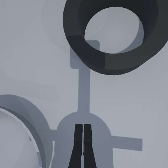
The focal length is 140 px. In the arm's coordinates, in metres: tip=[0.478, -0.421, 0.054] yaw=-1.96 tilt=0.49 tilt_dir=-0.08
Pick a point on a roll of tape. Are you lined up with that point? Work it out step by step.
Roll of tape: at (114, 64)
Where the gripper would land: (89, 119)
Offset right in the image ≈ 0.028 m
Offset up in the image ≈ 0.063 m
Image right, in the arm's axes = (cos(yaw), sin(yaw)) = (cos(-1.96), sin(-1.96)) = (-0.379, -0.925)
Image up, in the arm's axes = (-sin(yaw), cos(yaw)) = (0.925, -0.379)
Move = offset right × image right + offset up × image up = 0.028 × (-0.379, -0.925) + 0.063 × (0.925, -0.379) = (0.048, -0.050) m
Goal = tip + move = (0.478, -0.421) + (0.048, -0.050) = (0.526, -0.471) m
Distance to move = √(0.048² + (-0.050)²) = 0.069 m
Lined up (within 0.02 m)? 0.069 ≥ 0.02, so no
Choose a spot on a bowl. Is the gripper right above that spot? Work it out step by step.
Bowl: at (3, 139)
Where the gripper would land: (89, 119)
Offset right in the image ≈ -0.122 m
Offset up in the image ≈ -0.035 m
Image right, in the arm's axes = (cos(yaw), sin(yaw)) = (cos(-1.96), sin(-1.96)) = (-0.379, -0.925)
Image up, in the arm's axes = (-sin(yaw), cos(yaw)) = (0.925, -0.379)
Move = offset right × image right + offset up × image up = -0.122 × (-0.379, -0.925) + (-0.035) × (0.925, -0.379) = (0.014, 0.126) m
Goal = tip + move = (0.478, -0.421) + (0.014, 0.126) = (0.492, -0.295) m
Distance to move = √(0.014² + 0.126²) = 0.127 m
Lined up (within 0.02 m)? 0.127 ≥ 0.02, so no
